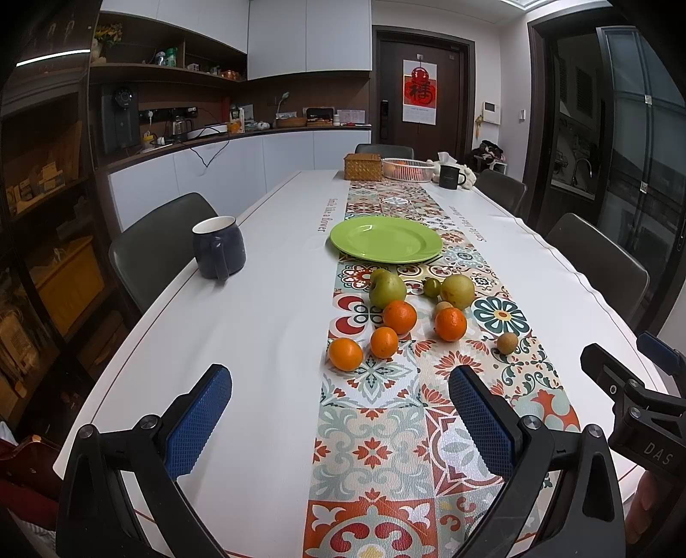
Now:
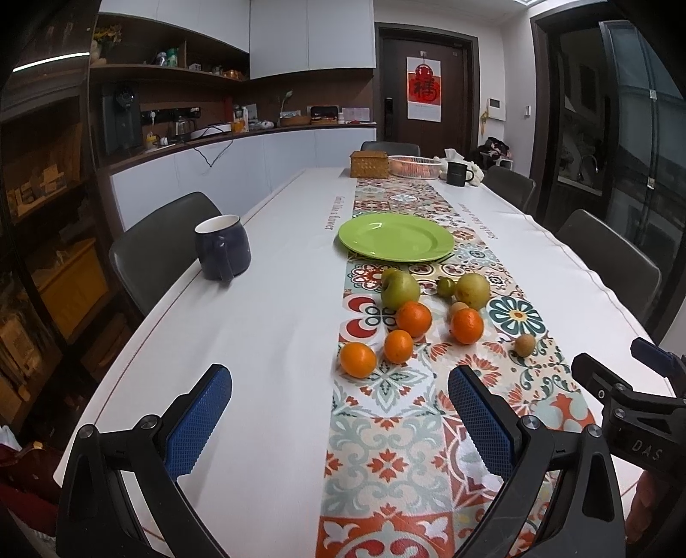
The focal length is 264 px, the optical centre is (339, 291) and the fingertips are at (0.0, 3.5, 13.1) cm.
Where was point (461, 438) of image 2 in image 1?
[442, 429]
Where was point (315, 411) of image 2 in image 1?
[304, 401]
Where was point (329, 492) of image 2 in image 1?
[317, 477]
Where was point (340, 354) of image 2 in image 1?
[329, 349]
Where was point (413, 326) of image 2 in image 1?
[399, 324]
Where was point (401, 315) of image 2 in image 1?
[388, 313]
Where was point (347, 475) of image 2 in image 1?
[334, 461]
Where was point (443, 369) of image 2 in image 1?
[426, 364]
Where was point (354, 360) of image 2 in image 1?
[342, 354]
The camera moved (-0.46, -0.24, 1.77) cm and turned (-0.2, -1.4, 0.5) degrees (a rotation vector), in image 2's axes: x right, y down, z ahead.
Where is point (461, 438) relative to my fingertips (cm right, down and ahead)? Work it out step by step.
Same point in image 1: (442, 429)
Lens distortion: too large to triangulate
Depth by eye ≈ 18.3 cm
Right of the camera ≈ 10.4 cm
Down from the camera ≈ 12.5 cm
From the fingertips = (right, down, depth) - fingertips = (10.4, 12.5, 18.3) - (0.0, 3.5, 13.1) = (10.4, 9.0, 5.2) cm
Between the fingers? no
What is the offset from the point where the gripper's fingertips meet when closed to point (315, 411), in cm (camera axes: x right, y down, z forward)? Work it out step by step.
Same point in image 1: (304, 401)
Lens distortion: too large to triangulate
Depth by eye ≈ 21.5 cm
Right of the camera ≈ -2.2 cm
Down from the camera ≈ 10.5 cm
From the fingertips = (right, down, depth) - fingertips = (-2.2, 10.5, 21.5) - (0.0, 3.5, 13.1) = (-2.2, 7.0, 8.4) cm
Between the fingers? no
